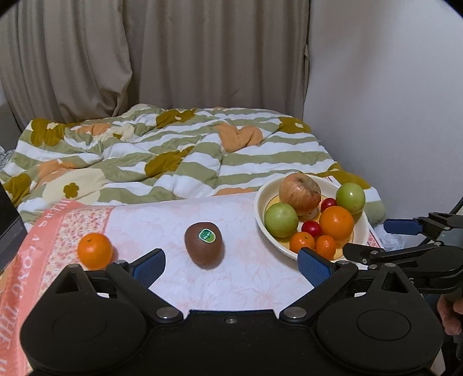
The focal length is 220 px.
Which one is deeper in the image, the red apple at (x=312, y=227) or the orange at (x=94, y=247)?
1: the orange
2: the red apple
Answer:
2
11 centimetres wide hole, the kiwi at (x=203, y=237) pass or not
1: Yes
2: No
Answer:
1
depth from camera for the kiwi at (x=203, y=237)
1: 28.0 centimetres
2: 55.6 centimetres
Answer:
1
